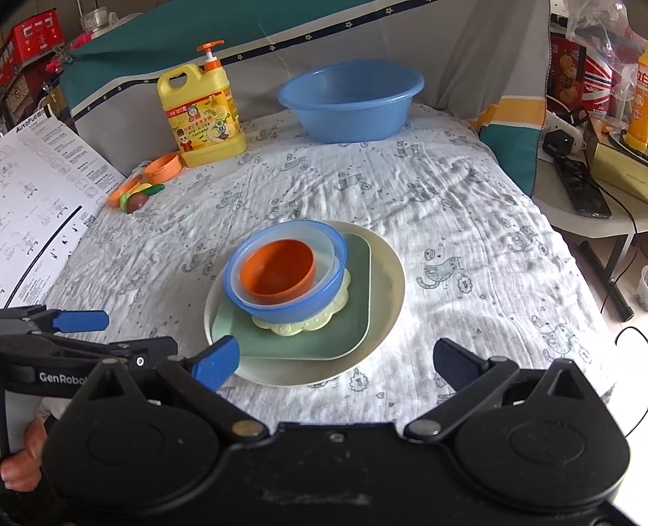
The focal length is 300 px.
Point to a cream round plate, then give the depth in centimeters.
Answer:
(389,275), 26.5 centimeters

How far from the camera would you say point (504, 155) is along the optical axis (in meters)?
0.460

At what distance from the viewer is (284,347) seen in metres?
0.237

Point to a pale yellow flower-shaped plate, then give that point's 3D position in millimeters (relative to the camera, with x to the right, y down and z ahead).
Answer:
[300,324], at (-29, 47, 240)

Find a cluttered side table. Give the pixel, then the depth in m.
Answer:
(565, 217), 0.384 m

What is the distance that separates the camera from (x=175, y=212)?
0.451 m

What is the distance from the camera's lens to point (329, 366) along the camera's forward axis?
21.1cm

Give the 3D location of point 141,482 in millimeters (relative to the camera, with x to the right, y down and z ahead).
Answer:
(-34, 37, 33)

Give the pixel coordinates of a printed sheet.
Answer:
(37,194)

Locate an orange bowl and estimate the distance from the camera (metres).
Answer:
[276,275], 0.259 metres

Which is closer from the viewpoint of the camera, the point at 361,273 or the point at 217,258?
the point at 361,273

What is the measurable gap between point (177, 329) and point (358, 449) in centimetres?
28.6

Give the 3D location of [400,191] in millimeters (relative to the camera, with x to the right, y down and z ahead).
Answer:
(84, -98, 378)

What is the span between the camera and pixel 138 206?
0.503 meters

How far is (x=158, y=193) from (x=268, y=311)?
490 mm

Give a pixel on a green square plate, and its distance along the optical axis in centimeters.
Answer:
(324, 340), 23.2 centimeters

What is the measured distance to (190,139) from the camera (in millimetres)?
532

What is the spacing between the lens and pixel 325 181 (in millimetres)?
423

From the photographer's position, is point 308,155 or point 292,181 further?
point 308,155

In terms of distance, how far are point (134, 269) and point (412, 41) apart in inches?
26.53

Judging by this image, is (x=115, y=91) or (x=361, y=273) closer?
(x=361, y=273)

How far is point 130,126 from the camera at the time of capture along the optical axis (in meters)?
0.642

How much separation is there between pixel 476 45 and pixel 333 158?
0.414m
